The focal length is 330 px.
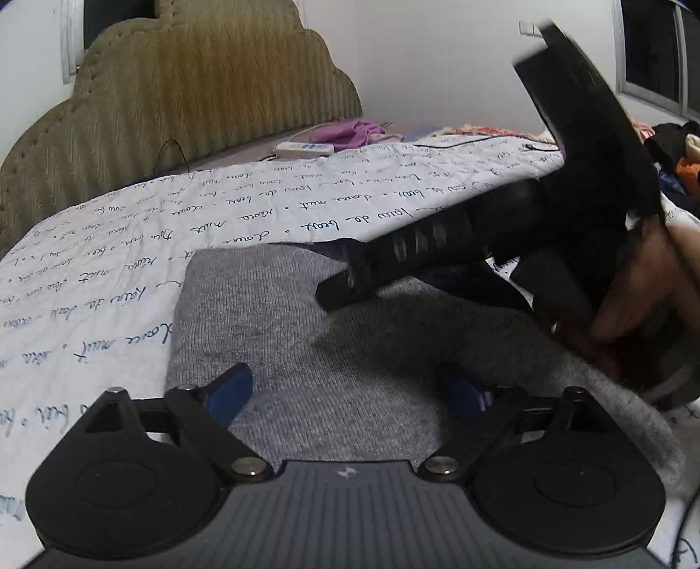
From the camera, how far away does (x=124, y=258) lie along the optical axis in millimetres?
297

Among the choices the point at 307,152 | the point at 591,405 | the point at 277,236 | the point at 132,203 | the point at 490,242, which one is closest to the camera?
the point at 591,405

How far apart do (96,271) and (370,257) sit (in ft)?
1.041

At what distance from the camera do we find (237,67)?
0.978 metres

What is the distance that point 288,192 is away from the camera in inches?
16.40

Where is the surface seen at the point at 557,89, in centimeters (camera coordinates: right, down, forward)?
(7.9, -7.5, 8.5)

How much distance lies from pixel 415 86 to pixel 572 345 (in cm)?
207.7

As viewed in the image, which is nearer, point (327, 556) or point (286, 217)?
point (327, 556)

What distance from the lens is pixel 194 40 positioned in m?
0.768

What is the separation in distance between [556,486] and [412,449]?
63 millimetres

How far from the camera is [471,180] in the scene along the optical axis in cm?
44.8

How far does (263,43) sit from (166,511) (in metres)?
1.491

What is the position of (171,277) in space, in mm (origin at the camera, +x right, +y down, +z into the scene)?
(-153, -12, 258)

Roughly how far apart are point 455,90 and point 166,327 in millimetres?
2042

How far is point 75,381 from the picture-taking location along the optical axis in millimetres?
151

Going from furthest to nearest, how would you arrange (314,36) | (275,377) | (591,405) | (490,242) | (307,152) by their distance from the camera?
(314,36), (307,152), (275,377), (490,242), (591,405)

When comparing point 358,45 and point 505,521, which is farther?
point 358,45

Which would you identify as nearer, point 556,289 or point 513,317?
point 556,289

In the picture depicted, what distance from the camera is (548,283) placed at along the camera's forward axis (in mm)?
116

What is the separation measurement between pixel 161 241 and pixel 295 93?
131.6cm

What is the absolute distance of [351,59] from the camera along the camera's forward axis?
1.689 metres

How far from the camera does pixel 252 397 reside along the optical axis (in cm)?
12.3

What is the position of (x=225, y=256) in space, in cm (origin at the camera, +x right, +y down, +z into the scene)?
(-8.0, -2.4, 20.9)
